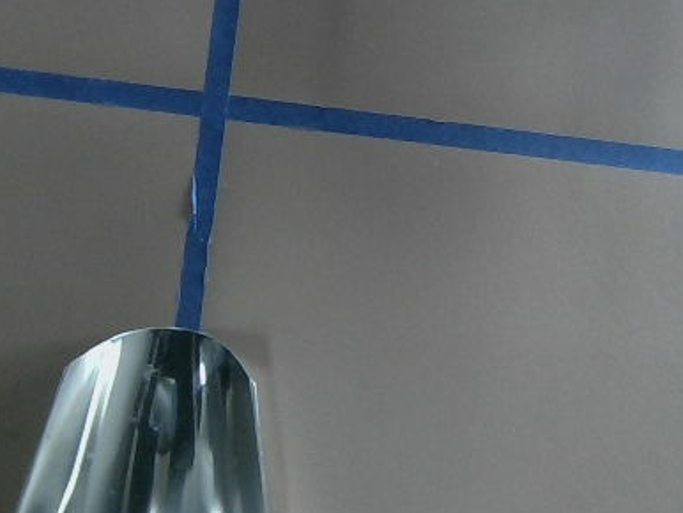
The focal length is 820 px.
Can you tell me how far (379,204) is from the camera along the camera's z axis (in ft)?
1.075

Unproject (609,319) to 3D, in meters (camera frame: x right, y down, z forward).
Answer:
(0.109, 0.026, 0.330)

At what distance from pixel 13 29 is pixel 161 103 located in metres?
0.064

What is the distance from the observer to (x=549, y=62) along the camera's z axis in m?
0.324

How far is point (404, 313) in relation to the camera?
33.0 cm

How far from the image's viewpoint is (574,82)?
324mm

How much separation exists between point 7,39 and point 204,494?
0.192 meters

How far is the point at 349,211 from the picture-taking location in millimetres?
328

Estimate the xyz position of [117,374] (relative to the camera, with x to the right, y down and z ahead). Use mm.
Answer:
(-84, 44, 319)

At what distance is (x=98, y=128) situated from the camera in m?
0.327

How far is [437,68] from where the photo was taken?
1.064 feet

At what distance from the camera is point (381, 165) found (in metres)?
0.327

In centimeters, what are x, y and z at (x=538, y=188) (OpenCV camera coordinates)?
(8.0, -2.8, 32.7)

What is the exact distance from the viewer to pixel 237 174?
0.327m

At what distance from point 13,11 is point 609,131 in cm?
24.2

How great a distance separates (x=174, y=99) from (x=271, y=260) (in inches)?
2.94

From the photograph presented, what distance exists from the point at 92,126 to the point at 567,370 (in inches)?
8.40

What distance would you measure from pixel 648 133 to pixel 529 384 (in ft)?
0.372
